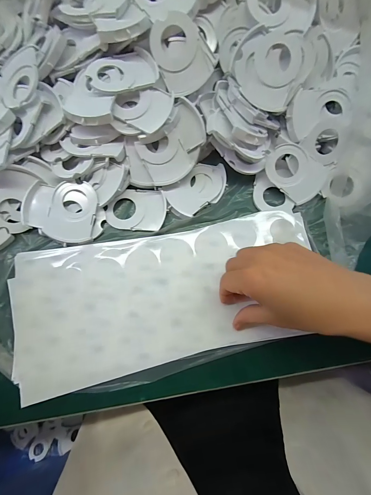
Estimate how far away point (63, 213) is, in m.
0.29
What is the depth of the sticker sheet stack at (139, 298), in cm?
27.4
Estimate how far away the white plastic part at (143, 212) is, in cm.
30.6
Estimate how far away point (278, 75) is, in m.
0.27
